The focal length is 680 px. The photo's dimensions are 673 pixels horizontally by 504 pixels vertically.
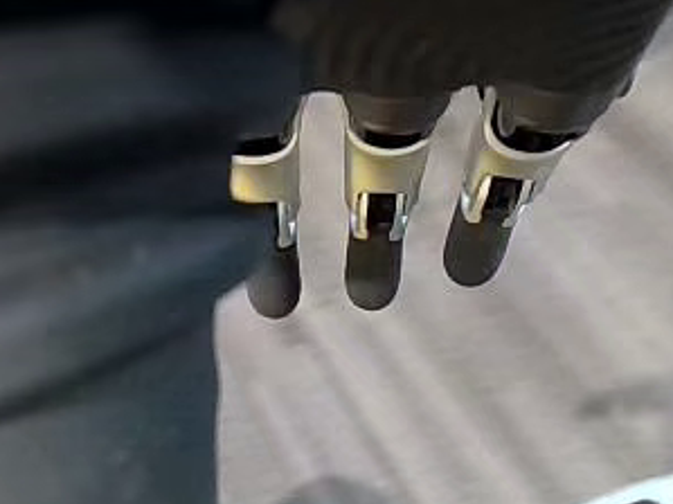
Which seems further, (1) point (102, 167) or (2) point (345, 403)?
(2) point (345, 403)

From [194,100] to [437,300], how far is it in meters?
0.663

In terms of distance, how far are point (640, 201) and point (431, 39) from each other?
25.44 inches

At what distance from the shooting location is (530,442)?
596 millimetres

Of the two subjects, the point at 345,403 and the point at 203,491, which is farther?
the point at 345,403

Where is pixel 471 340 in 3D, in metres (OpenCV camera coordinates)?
(0.132, 0.088, 0.664)

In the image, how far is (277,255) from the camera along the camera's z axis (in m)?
0.138

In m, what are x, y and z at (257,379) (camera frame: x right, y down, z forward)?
(-0.089, 0.144, 0.755)

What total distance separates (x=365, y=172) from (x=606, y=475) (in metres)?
0.525

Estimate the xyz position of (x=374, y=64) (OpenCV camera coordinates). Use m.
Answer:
(0.004, -0.019, 0.074)

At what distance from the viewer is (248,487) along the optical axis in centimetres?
69.8

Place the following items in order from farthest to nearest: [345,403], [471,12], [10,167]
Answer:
[345,403]
[471,12]
[10,167]

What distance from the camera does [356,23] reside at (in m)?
0.068

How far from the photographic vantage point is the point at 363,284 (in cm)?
15.7

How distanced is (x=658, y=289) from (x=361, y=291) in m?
0.533

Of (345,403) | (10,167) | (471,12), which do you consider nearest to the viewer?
(10,167)

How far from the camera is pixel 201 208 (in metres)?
0.052

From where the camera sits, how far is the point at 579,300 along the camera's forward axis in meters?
0.638

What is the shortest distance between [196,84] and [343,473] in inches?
25.67

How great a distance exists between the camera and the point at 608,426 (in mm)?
576

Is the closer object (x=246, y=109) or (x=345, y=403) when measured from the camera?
(x=246, y=109)

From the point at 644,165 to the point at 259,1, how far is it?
688 mm

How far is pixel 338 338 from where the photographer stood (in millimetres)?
730
